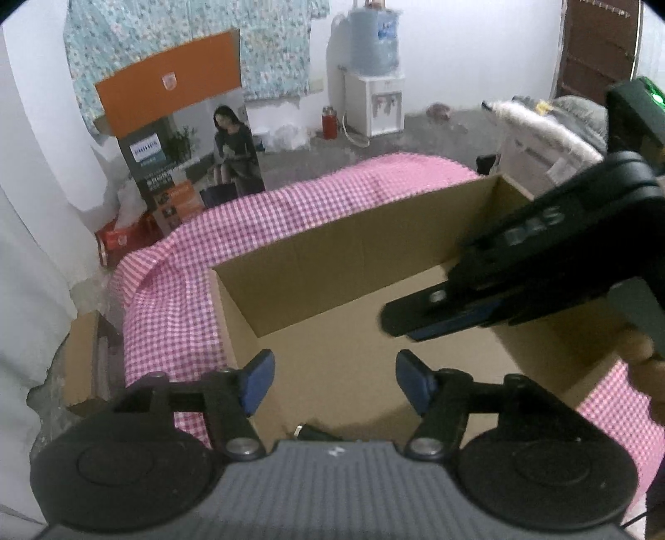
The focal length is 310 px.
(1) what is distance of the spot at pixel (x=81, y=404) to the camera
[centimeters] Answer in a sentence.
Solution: The spot at pixel (x=81, y=404) is at a depth of 54.4 cm.
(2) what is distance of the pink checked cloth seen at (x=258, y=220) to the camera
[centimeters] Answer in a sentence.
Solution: The pink checked cloth seen at (x=258, y=220) is at a depth of 40.9 cm.
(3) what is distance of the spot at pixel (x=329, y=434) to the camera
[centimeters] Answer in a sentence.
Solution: The spot at pixel (x=329, y=434) is at a depth of 23.8 cm.
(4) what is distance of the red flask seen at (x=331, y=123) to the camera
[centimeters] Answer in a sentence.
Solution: The red flask seen at (x=331, y=123) is at a depth of 157.2 cm.
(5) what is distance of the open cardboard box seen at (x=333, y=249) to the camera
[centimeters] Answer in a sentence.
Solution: The open cardboard box seen at (x=333, y=249) is at a depth of 27.5 cm.
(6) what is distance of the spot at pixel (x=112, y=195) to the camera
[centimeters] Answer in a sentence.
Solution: The spot at pixel (x=112, y=195) is at a depth of 127.2 cm.
